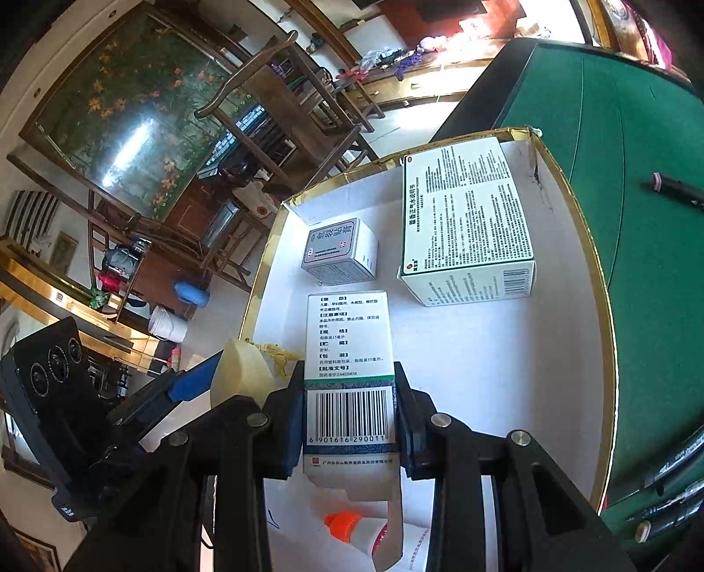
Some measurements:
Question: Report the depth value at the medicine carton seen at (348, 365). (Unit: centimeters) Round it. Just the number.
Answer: 10

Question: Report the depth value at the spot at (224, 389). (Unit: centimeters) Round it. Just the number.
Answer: 14

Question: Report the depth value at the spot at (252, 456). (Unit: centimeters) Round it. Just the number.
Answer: 6

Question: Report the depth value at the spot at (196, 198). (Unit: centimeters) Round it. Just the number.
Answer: 221

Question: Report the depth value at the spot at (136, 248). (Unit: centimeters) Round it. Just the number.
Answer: 193

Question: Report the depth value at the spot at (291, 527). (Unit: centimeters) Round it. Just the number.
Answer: 15

